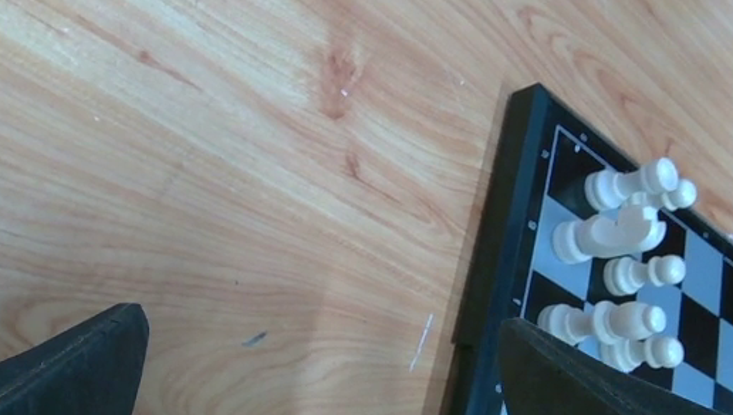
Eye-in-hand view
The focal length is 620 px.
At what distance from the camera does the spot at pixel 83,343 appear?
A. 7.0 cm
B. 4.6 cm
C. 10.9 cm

C.

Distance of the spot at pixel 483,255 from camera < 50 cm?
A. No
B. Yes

B.

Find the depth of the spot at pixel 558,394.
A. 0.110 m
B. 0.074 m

A.

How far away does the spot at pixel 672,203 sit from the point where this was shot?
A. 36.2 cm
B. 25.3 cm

B.

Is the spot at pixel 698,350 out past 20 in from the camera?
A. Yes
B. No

B.

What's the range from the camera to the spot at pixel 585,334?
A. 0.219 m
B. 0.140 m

A.

